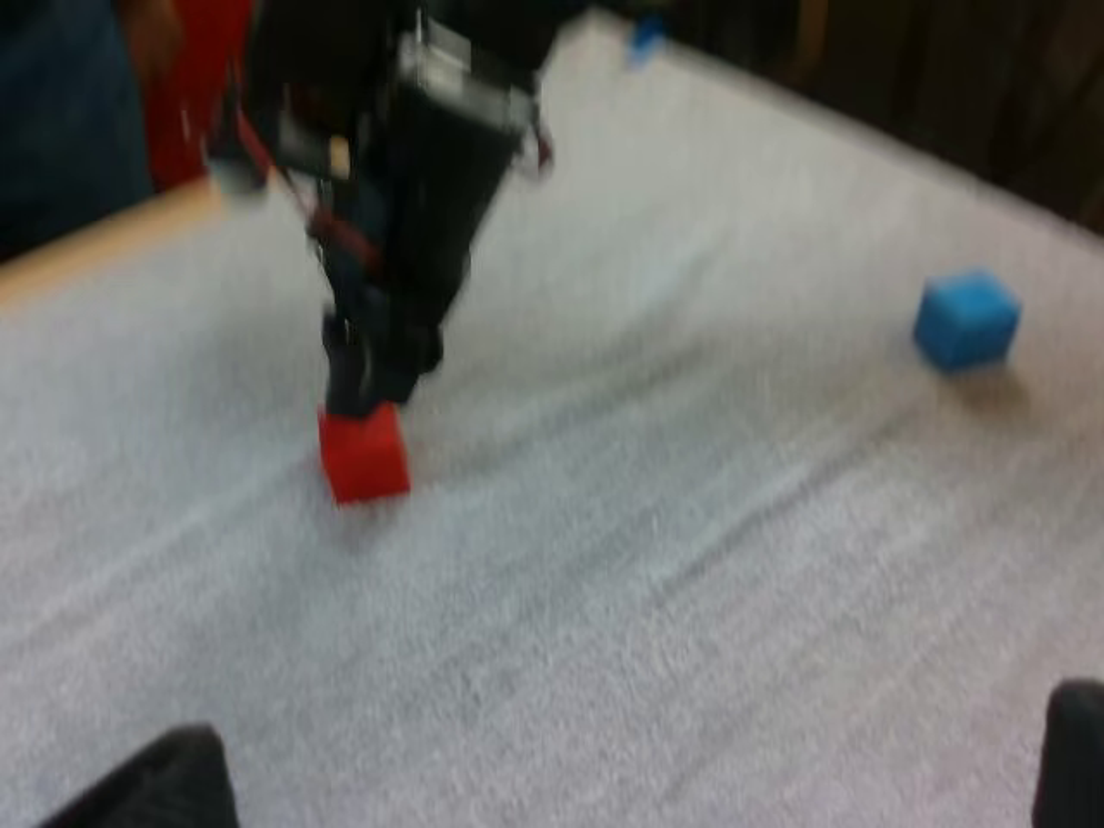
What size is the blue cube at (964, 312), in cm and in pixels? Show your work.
Actual size ≈ 5.2 cm
Edges: (958, 275), (974, 365)
Apparent size = √((974 − 958)² + (365 − 275)²) = 91 px
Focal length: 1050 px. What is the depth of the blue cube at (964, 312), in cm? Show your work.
Depth = focal length × actual size / apparent size = 1050 × 5.2 / 91 = 60.0 cm
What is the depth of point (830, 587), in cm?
49.9
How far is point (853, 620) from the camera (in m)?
0.486
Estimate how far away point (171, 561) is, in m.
0.521
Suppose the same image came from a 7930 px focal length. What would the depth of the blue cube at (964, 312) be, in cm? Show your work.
Depth = focal length × actual size / apparent size = 7930 × 5.2 / 91 = 453.1 cm
